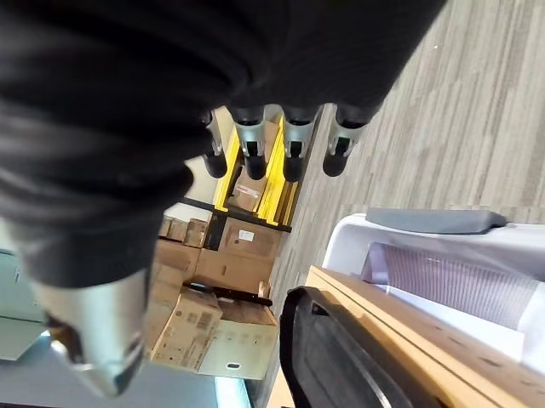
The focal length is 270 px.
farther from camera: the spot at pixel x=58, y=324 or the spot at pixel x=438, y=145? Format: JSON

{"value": "spot at pixel x=438, y=145"}

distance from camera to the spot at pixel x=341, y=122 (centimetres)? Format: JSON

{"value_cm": 12.6}

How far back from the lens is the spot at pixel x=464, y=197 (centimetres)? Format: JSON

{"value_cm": 75.2}

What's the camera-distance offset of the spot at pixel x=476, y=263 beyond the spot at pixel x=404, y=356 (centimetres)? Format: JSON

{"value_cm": 5.5}

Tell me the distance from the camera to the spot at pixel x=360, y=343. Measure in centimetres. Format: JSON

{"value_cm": 23.2}

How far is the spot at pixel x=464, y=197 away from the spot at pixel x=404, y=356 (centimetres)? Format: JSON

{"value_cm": 71.7}

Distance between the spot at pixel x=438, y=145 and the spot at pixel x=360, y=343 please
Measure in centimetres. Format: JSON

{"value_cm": 87.2}

